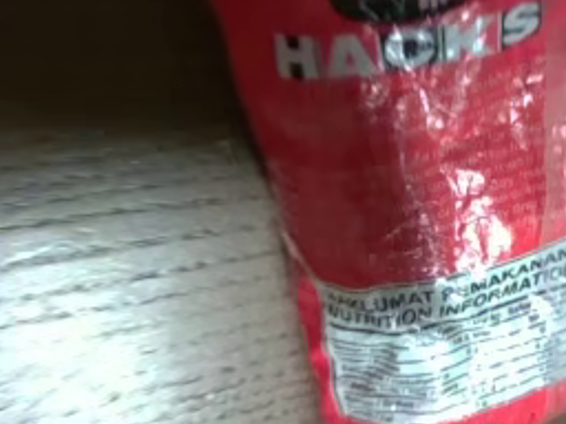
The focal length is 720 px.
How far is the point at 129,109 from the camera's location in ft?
0.36

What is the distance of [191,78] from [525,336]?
6.5 centimetres

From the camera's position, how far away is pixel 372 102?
8.9cm

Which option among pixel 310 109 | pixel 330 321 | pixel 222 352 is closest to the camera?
pixel 310 109

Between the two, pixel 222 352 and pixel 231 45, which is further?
pixel 222 352

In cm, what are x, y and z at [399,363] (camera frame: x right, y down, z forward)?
(1.8, 2.4, 11.1)

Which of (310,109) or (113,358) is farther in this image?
(113,358)

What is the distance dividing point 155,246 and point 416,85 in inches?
2.11

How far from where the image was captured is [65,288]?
120 millimetres

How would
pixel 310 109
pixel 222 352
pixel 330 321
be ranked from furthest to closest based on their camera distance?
pixel 222 352 > pixel 330 321 > pixel 310 109

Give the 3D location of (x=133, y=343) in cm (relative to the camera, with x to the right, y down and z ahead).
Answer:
(-2.4, 2.2, 12.7)

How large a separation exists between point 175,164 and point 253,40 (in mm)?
31

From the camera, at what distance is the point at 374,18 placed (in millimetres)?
84

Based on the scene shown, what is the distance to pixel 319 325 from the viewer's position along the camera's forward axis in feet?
0.38

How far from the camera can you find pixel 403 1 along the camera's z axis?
3.27 inches

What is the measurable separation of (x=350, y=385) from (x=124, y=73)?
58 mm

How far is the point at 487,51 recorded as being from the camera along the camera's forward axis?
0.09 metres

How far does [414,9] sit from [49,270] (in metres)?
0.07

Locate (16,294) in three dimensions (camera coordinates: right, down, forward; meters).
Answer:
(-0.038, 0.012, 0.118)

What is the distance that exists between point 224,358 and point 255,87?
2.26 inches

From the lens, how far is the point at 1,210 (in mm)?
112

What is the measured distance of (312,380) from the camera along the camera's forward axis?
5.65 inches
